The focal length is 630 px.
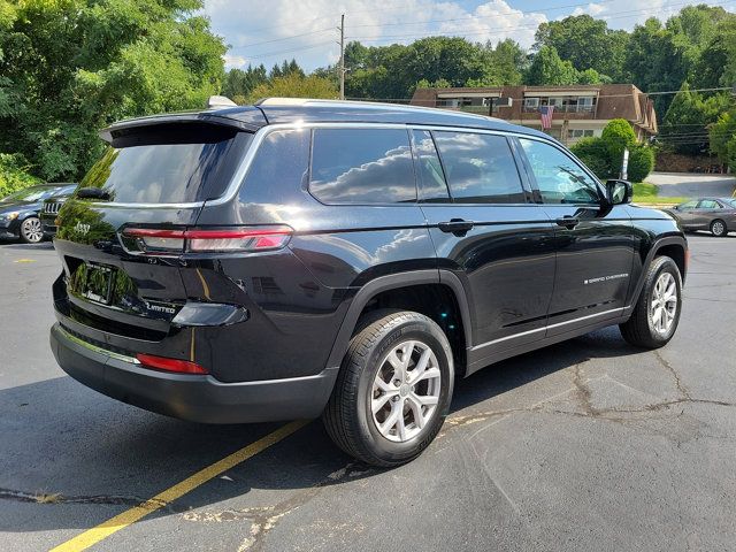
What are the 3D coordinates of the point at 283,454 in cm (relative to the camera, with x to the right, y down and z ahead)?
(-49, 104, 365)

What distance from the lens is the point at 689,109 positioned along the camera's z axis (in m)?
72.9

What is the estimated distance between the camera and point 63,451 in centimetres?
368

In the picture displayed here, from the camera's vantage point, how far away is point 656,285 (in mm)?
5633

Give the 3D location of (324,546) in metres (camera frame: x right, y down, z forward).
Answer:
(-0.19, 1.18, 2.75)

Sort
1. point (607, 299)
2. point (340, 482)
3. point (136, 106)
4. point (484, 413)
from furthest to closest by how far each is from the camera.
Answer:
1. point (136, 106)
2. point (607, 299)
3. point (484, 413)
4. point (340, 482)

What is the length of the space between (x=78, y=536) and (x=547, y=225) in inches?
132

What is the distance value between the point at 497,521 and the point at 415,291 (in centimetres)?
133

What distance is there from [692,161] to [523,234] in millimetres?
78392

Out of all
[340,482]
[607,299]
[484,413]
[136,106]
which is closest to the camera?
[340,482]

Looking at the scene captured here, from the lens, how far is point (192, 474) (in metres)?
3.40

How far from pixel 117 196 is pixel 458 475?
2.36 meters

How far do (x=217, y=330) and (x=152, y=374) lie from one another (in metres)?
0.42

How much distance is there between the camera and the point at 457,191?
12.7ft

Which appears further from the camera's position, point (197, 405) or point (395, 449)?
point (395, 449)

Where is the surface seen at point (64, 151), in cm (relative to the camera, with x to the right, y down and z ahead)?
(-1024, -422, 2122)

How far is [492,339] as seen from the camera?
159 inches

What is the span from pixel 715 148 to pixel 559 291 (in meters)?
62.8

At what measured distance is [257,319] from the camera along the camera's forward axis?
9.43 ft

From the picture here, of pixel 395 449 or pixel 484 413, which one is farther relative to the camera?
pixel 484 413

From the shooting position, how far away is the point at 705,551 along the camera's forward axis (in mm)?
2740

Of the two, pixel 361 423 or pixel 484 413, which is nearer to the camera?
pixel 361 423

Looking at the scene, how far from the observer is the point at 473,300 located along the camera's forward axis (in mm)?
3826
